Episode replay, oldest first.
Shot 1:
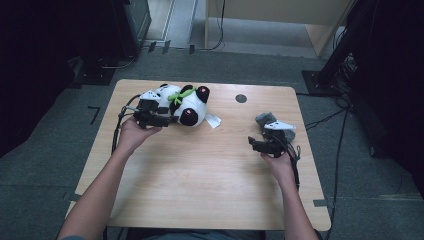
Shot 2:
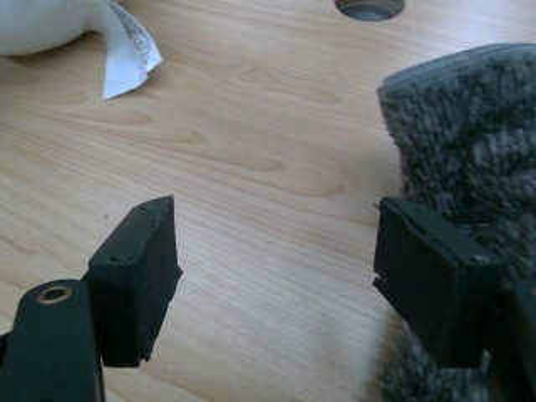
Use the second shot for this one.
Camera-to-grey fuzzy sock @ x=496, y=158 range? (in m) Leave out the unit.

0.131

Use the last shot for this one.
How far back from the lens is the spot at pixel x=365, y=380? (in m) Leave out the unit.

0.138

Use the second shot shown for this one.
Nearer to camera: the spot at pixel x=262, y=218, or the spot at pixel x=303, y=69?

spot at pixel x=262, y=218

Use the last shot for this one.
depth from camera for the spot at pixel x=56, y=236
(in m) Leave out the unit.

0.172

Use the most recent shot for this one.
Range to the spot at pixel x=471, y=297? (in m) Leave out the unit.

0.069

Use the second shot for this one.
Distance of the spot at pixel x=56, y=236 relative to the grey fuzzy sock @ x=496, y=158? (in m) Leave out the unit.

0.190

